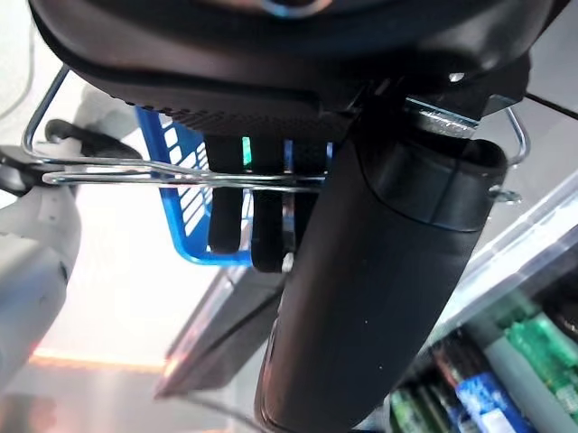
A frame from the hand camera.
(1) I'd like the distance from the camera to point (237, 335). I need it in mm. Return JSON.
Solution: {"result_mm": 1106}
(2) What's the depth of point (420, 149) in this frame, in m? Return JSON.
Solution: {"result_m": 0.059}
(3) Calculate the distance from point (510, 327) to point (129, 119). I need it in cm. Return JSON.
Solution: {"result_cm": 91.5}
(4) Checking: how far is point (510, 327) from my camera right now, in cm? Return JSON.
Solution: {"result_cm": 56.1}
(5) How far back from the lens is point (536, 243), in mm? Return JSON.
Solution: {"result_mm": 374}
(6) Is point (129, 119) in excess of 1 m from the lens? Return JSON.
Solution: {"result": false}
